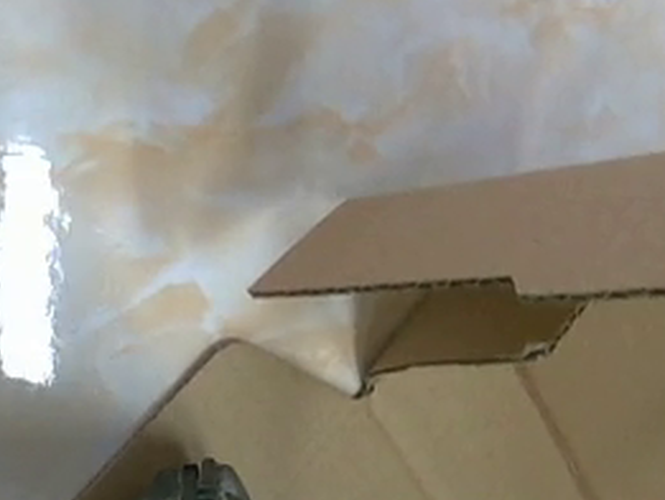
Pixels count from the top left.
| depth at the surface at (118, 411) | 14.1 cm |
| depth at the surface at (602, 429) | 20.3 cm |
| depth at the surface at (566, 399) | 20.1 cm |
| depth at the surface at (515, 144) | 18.7 cm |
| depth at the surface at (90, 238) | 13.5 cm |
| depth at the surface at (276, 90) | 15.2 cm |
